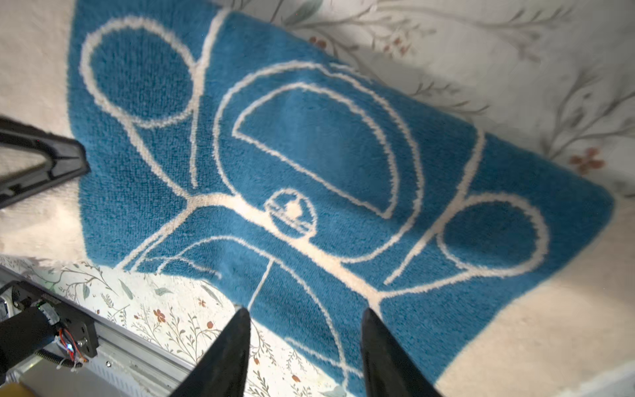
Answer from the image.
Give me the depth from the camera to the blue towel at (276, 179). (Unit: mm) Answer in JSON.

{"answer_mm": 137}

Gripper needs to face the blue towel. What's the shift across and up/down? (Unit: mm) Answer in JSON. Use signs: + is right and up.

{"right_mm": -17, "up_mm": 33}

